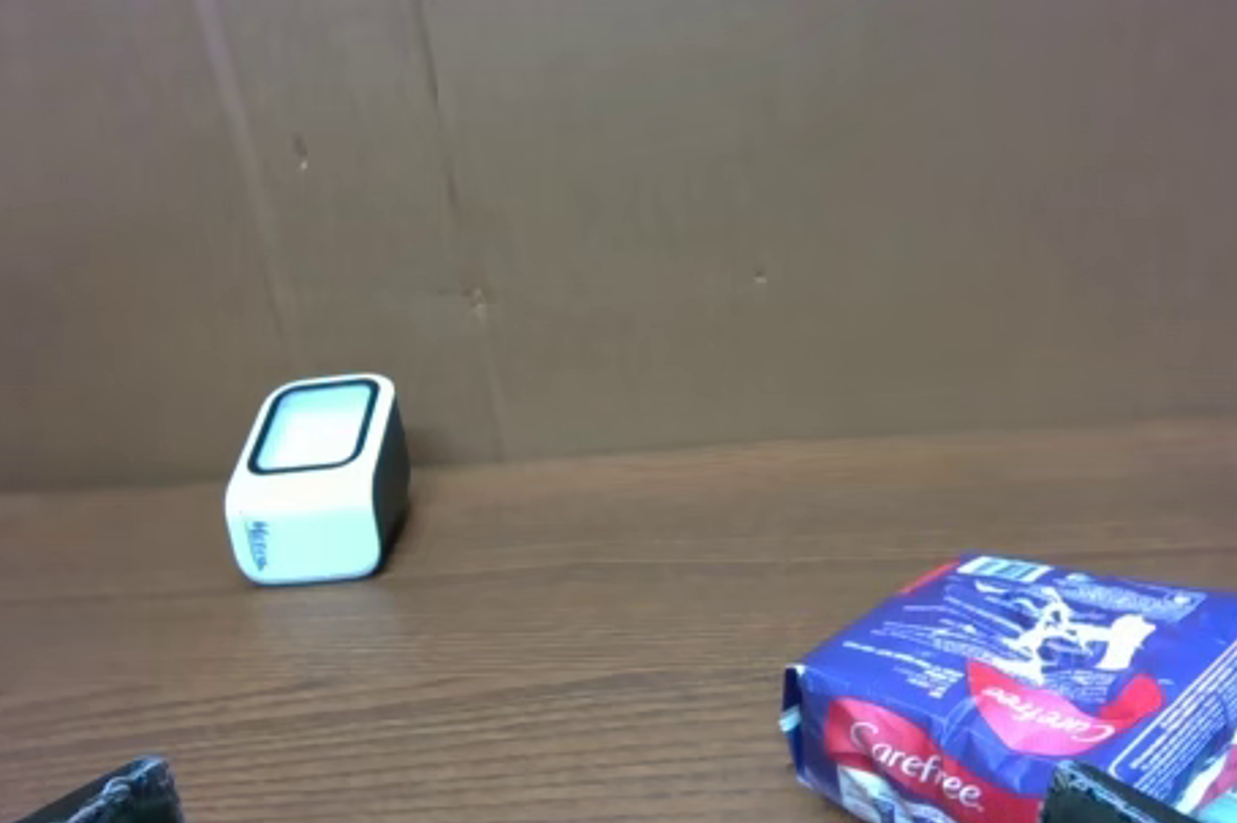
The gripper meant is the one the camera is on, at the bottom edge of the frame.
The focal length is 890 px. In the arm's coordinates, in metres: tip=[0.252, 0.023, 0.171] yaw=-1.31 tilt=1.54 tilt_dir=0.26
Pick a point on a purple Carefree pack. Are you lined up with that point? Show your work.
Purple Carefree pack: pixel (1050, 712)
Going straight down, the gripper lands: below the picture
Error right in the picture ≈ 0.119 m
Error up in the picture ≈ 0.135 m
Picture right, in the arm's axes = (cos(yaw), sin(yaw)) = (cos(-1.31), sin(-1.31)) = (0.258, -0.966)
Picture up, in the arm's axes = (-sin(yaw), cos(yaw)) = (0.966, 0.258)
Move = error right * picture right + error up * picture up = 0.119 * (0.258, -0.966) + 0.135 * (0.966, 0.258) = (0.161, -0.080) m
New position = tip + move = (0.252, 0.023) + (0.161, -0.080) = (0.413, -0.057) m
Distance to move = sqrt(0.161^2 + (-0.080)^2) = 0.180 m
Lined up (within 0.02 m)? 0.180 >= 0.02, so no
